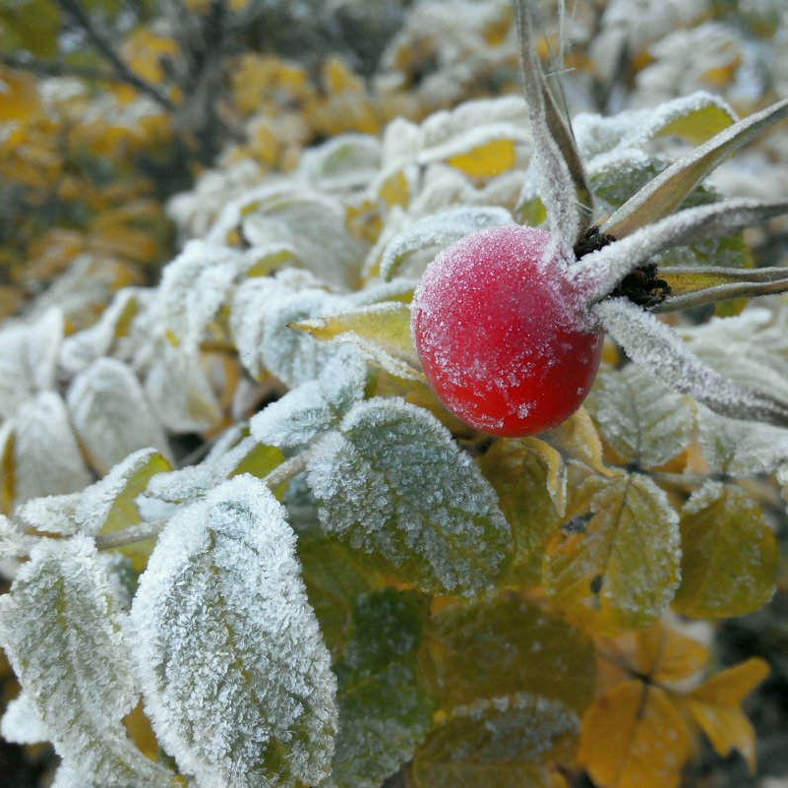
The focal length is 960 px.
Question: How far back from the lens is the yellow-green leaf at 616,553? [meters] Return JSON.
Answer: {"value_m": 0.142}

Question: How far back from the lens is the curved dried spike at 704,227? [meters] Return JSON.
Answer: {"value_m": 0.096}

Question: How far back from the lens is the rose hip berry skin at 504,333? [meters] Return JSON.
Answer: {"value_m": 0.108}

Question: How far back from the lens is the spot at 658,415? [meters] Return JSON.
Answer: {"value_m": 0.152}

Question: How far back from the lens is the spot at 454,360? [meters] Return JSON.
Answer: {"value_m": 0.111}

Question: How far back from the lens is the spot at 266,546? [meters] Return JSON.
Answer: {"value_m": 0.110}

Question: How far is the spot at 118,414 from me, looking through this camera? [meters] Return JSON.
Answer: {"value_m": 0.187}

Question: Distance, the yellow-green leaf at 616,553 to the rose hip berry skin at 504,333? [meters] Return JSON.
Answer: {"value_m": 0.049}

